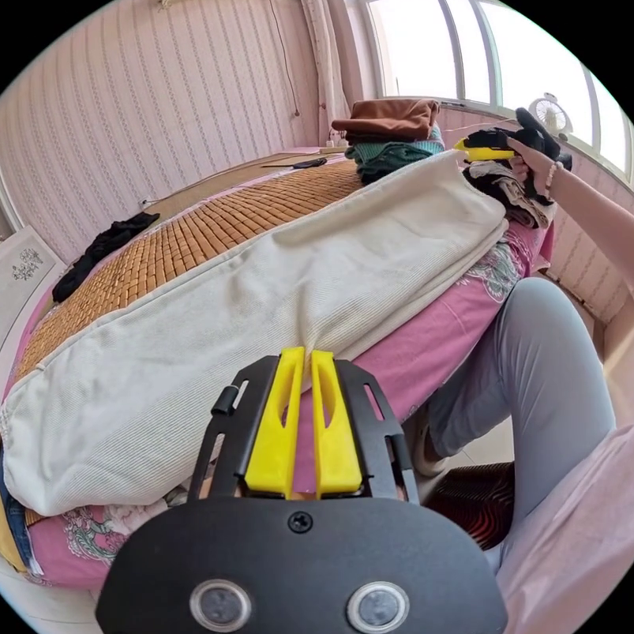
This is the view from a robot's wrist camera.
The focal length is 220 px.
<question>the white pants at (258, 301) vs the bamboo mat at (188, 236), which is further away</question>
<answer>the bamboo mat</answer>
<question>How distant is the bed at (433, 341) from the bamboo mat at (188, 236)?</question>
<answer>69.2 centimeters</answer>
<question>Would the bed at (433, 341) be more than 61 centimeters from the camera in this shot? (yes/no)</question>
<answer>no</answer>
